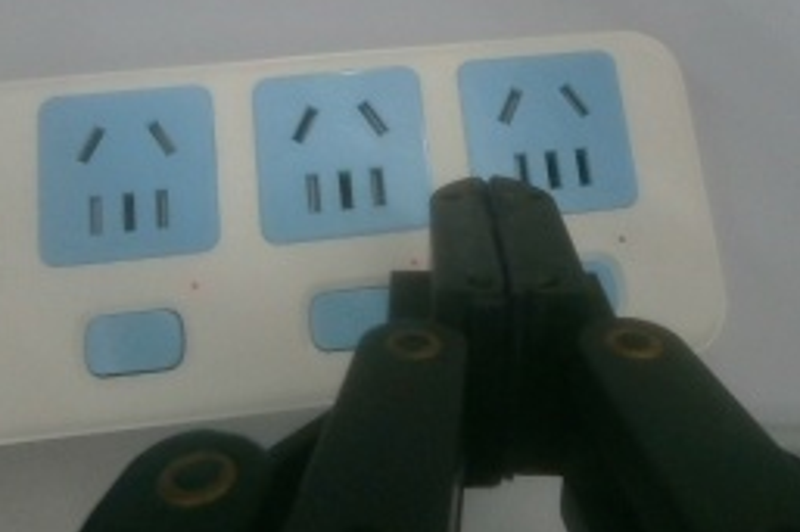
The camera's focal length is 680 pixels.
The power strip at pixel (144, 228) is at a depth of 13.0 cm.
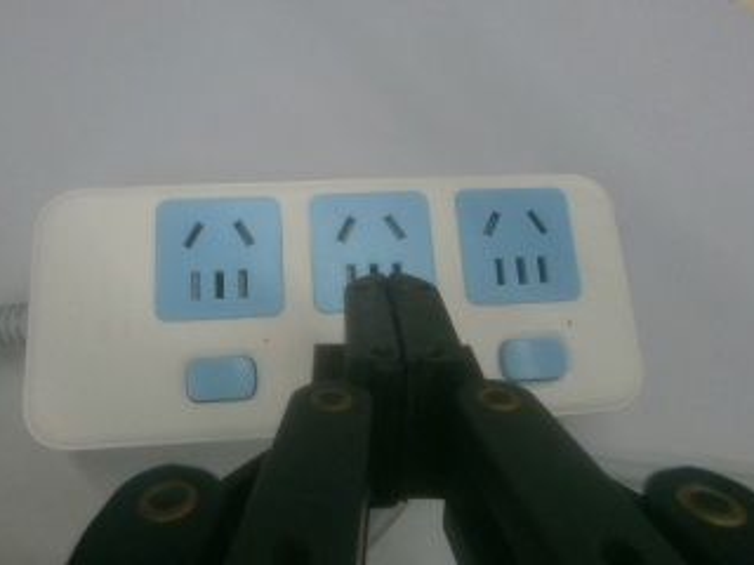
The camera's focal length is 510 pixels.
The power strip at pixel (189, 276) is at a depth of 13.8 cm.
